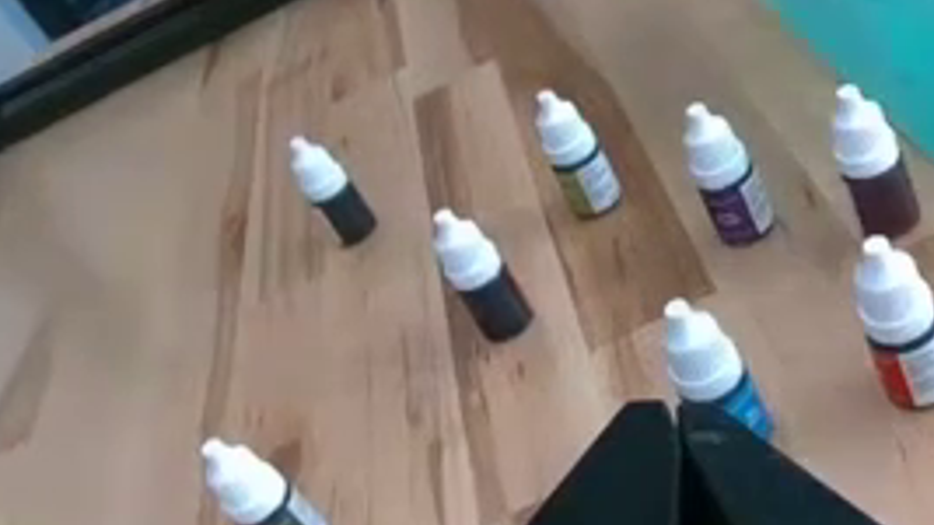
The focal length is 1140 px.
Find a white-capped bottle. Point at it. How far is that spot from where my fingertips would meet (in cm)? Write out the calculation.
Where the fingertips would meet: pixel (685, 445), depth: about 10.9 cm
White-capped bottle: pixel (568, 138), depth: about 39.5 cm
Forward = object depth - fingertip depth = 39.5 - 10.9 = 28.6 cm
Right of the fingertips: about -1.3 cm
Down from the fingertips: about -5.8 cm
Distance = sqrt(forward^2 + right^2 + down^2) = sqrt(28.6^2 + (-1.3)^2 + (-5.8)^2) = 29.2 cm
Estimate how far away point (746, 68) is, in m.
0.45
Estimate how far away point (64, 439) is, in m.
0.45
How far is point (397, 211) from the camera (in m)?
0.47
